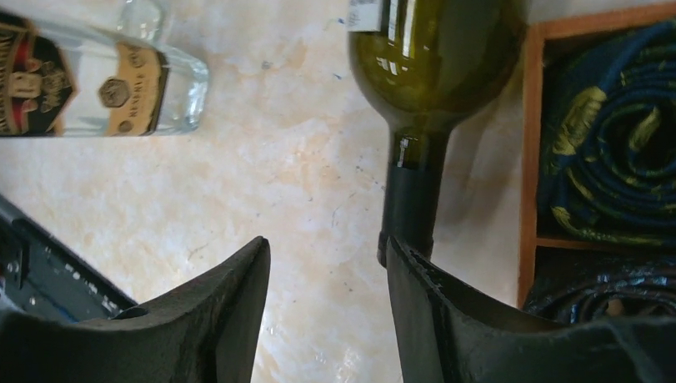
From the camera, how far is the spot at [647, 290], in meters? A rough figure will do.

around 0.13 meters

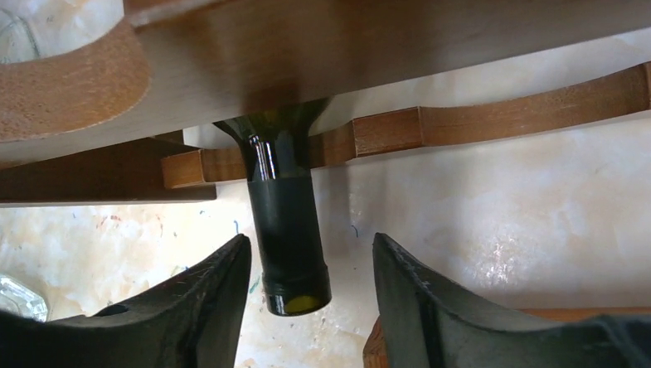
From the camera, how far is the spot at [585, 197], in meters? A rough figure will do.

around 0.15 meters

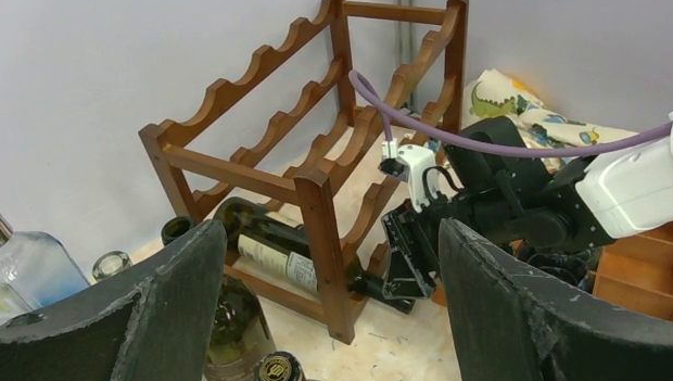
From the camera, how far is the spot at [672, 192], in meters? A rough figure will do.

around 0.32 meters

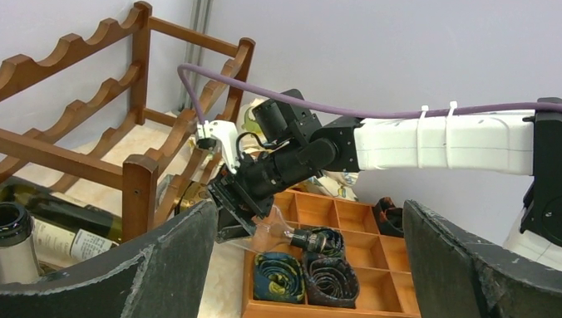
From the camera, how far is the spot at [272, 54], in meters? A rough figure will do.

around 0.80 meters

